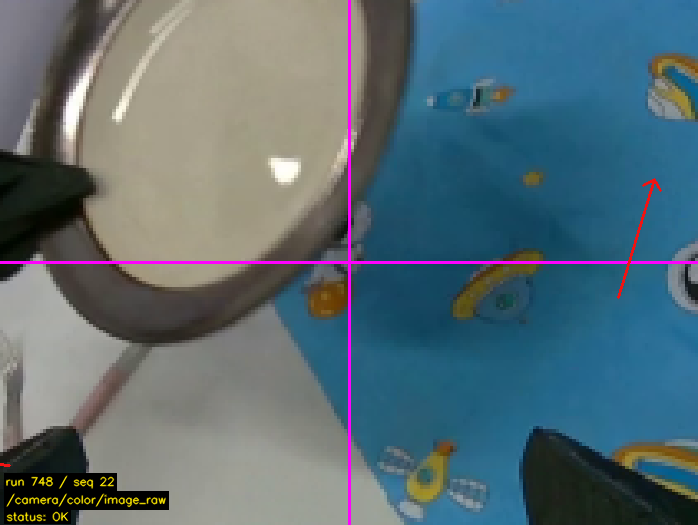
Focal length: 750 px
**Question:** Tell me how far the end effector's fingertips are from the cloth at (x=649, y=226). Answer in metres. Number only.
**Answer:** 0.296

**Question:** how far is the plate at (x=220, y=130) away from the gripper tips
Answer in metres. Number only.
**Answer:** 0.243

